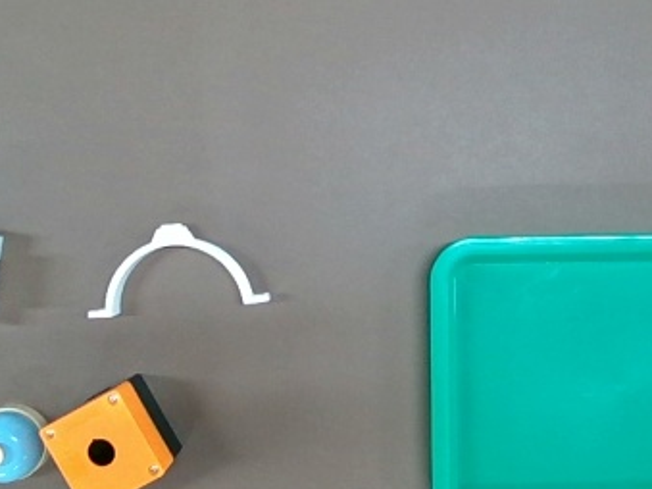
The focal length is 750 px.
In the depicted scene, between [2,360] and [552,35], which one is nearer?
[552,35]

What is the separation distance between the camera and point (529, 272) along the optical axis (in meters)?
0.624

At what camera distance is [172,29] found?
634 mm

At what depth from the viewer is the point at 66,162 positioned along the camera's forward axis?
644 millimetres

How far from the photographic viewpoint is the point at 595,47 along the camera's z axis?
61.4 cm

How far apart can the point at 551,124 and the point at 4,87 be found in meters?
0.462

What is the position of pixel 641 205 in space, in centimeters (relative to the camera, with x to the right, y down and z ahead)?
(26.8, -3.3, 61.8)

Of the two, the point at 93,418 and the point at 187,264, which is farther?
the point at 187,264

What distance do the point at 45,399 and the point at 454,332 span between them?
0.359 metres

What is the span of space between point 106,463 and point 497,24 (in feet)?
1.564

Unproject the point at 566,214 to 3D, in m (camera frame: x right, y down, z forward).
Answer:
(0.204, -0.025, 0.622)

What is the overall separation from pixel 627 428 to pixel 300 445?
0.930 feet

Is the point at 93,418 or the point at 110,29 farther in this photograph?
the point at 110,29

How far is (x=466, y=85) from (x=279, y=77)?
0.156m

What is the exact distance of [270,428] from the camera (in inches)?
25.38

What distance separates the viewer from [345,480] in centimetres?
64.3

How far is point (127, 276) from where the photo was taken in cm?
64.5

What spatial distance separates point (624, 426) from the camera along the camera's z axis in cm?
62.5

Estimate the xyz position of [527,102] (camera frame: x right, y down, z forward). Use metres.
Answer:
(0.170, -0.118, 0.620)

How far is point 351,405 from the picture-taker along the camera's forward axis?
0.639 metres

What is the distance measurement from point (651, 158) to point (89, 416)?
50.4 centimetres
